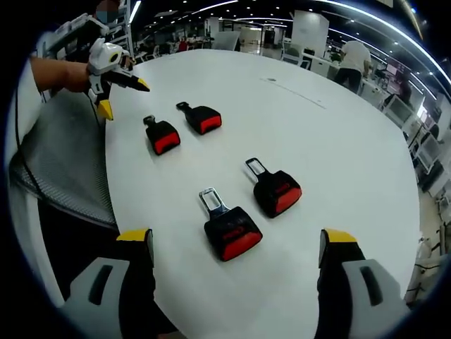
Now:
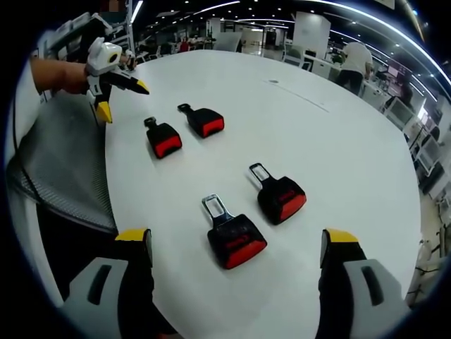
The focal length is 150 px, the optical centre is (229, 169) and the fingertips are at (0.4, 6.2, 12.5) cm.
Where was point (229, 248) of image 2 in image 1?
[226, 239]
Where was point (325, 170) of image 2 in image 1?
[321, 165]
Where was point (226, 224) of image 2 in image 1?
[222, 216]
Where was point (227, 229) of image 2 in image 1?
[223, 222]
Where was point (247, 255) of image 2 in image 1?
[243, 247]
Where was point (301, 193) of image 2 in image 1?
[297, 187]
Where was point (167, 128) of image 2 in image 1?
[166, 125]
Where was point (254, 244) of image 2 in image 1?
[249, 236]
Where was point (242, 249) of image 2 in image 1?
[238, 241]
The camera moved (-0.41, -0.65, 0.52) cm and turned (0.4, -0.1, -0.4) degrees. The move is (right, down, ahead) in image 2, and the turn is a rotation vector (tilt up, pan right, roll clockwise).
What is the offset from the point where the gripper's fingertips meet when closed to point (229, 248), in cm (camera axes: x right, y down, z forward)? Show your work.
Same point in image 1: (226, 239)
Lens distortion: small
Corrected for the turn = (226, 239) rotated by (-0.4, 0.1, 0.4) degrees = (226, 240)
Shift in y = 240 − 248 = -8 px, too small to triangulate
Estimated depth ≈ 13.5 cm
Right of the camera ≈ 0.1 cm
Down from the camera ≈ 7.9 cm
From the fingertips = (right, down, depth) − fingertips = (0.1, 7.9, 13.5) − (0.4, 6.2, 12.5) = (-0.3, 1.7, 1.0) cm
Between the fingers? maybe
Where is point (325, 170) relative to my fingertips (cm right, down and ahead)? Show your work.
Same point in image 1: (321, 165)
Lens distortion: too large to triangulate
Estimated depth ≈ 23.6 cm
Right of the camera ≈ 17.8 cm
Down from the camera ≈ 0.2 cm
From the fingertips = (right, down, depth) − fingertips = (17.8, 0.2, 23.6) − (0.4, 6.2, 12.5) = (17.4, -6.0, 11.1) cm
Between the fingers? no
